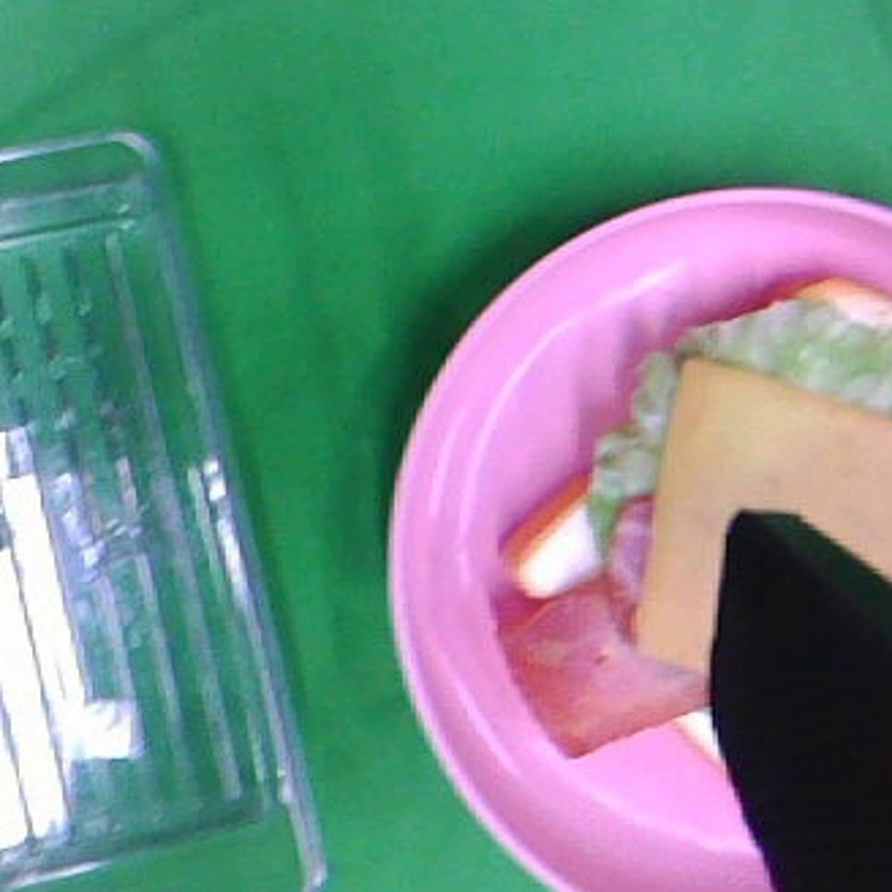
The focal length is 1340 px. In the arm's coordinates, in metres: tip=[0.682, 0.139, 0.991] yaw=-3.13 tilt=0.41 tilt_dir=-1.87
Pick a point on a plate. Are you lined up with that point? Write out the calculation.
Plate: at (635, 830)
Where the gripper would land: (181, 397)
Error right in the image ≈ 0.127 m
Error up in the image ≈ -0.116 m
Image right, in the arm's axes = (cos(yaw), sin(yaw)) = (cos(-3.13), sin(-3.13)) = (-1.000, -0.012)
Image up, in the arm's axes = (-sin(yaw), cos(yaw)) = (0.012, -1.000)
Move = error right × image right + error up × image up = 0.127 × (-1.000, -0.012) + (-0.116) × (0.012, -1.000) = (-0.128, 0.114) m
New position = tip + move = (0.682, 0.139) + (-0.128, 0.114) = (0.554, 0.253) m
Length of the move = √((-0.128)² + 0.114²) = 0.171 m
Lined up (within 0.02 m)? 0.171 ≥ 0.02, so no
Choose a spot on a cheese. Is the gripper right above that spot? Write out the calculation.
Cheese: at (887, 485)
Where the gripper would land: (181, 397)
Error right in the image ≈ 0.187 m
Error up in the image ≈ -0.018 m
Image right, in the arm's axes = (cos(yaw), sin(yaw)) = (cos(-3.13), sin(-3.13)) = (-1.000, -0.012)
Image up, in the arm's axes = (-sin(yaw), cos(yaw)) = (0.012, -1.000)
Move = error right × image right + error up × image up = 0.187 × (-1.000, -0.012) + (-0.018) × (0.012, -1.000) = (-0.187, 0.016) m
New position = tip + move = (0.682, 0.139) + (-0.187, 0.016) = (0.495, 0.155) m
Length of the move = √((-0.187)² + 0.016²) = 0.188 m
Lined up (within 0.02 m)? 0.188 ≥ 0.02, so no
